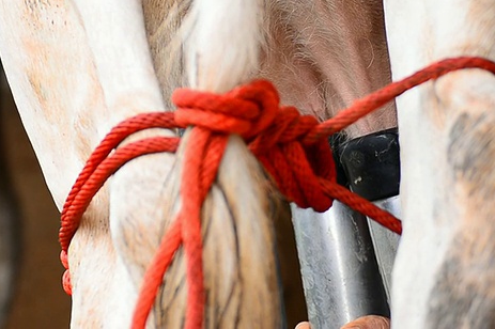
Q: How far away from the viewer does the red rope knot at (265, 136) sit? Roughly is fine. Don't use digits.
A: four feet
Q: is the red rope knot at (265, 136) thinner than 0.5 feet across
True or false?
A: true
